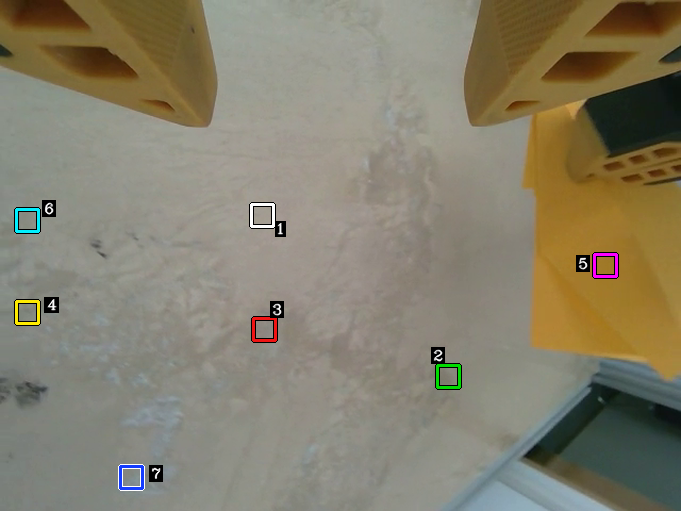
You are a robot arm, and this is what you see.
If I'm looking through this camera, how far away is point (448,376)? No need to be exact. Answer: 42 centimeters
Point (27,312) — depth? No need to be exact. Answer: 18 centimeters
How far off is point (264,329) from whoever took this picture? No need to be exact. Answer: 27 centimeters
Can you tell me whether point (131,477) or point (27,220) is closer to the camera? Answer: Point (27,220)
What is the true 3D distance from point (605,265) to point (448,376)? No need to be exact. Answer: 22 centimeters
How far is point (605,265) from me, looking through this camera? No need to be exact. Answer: 24 centimeters
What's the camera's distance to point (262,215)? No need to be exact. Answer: 26 centimeters
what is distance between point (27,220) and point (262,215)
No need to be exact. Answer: 12 centimeters
